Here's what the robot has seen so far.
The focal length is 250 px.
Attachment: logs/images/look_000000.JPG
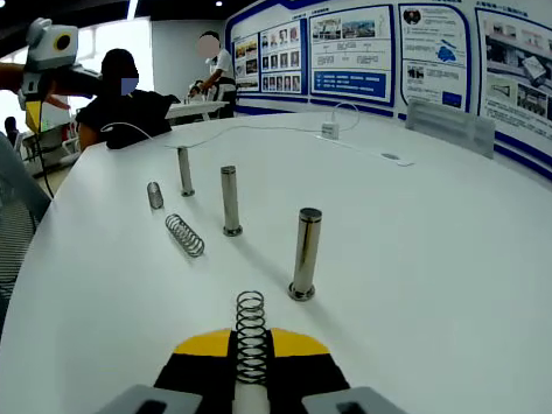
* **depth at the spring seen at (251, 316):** 13 centimeters
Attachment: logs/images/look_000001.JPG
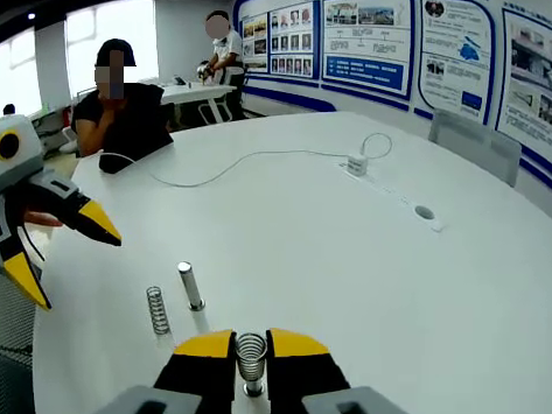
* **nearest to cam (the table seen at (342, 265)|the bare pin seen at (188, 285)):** The bare pin
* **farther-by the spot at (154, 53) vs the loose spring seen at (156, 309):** 312 centimeters
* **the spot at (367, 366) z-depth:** 17 centimeters
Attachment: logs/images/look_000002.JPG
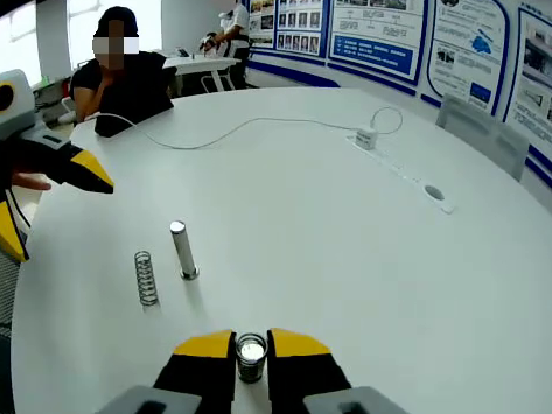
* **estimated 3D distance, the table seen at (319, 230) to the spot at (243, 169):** 15 centimeters
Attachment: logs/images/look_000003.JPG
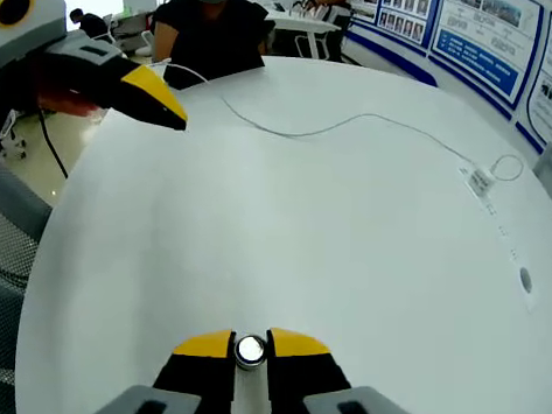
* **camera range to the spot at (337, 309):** 17 centimeters
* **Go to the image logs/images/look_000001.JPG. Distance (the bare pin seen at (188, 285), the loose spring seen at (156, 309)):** 5 centimeters
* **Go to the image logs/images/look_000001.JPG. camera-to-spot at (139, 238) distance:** 30 centimeters
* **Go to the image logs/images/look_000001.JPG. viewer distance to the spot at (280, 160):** 53 centimeters
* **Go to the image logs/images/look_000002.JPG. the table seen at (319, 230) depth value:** 26 centimeters
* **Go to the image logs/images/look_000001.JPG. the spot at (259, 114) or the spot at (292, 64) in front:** The spot at (292, 64)
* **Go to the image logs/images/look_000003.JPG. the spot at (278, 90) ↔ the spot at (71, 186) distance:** 37 centimeters
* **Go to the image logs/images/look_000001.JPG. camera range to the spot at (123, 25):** 274 centimeters
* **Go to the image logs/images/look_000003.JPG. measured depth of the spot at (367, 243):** 21 centimeters
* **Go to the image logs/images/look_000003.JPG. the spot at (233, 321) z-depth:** 16 centimeters
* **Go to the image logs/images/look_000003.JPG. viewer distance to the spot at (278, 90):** 41 centimeters
